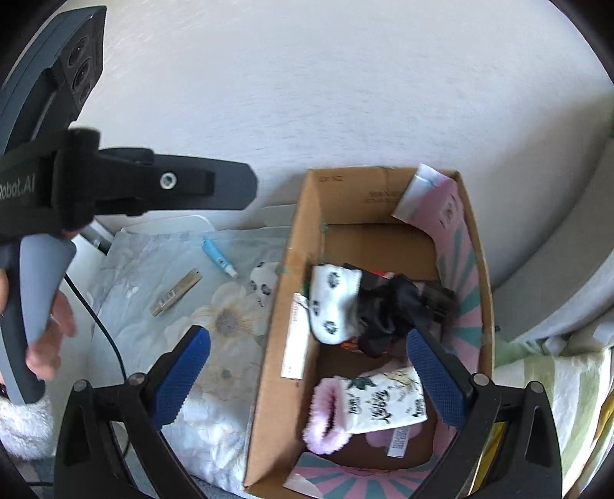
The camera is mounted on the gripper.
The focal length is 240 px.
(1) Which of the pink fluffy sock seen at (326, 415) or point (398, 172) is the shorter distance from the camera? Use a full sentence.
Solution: The pink fluffy sock seen at (326, 415) and point (398, 172) differ in depth, and the closer of them is the pink fluffy sock seen at (326, 415).
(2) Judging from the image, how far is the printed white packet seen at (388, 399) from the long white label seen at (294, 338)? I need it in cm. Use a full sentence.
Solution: The long white label seen at (294, 338) lies at a distance from the printed white packet seen at (388, 399) of about 9.4 cm.
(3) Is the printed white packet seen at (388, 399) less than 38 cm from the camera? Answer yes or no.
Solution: yes
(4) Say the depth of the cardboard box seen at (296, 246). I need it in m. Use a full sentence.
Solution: The cardboard box seen at (296, 246) lies at roughly 0.207 m from the camera.
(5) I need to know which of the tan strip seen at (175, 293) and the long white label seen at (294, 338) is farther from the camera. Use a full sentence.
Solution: Of the tan strip seen at (175, 293) and the long white label seen at (294, 338), the one farther from the camera is the tan strip.
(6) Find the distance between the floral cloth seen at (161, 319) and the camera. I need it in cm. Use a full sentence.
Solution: From the viewpoint of this photo, the floral cloth seen at (161, 319) is 30.4 cm away.
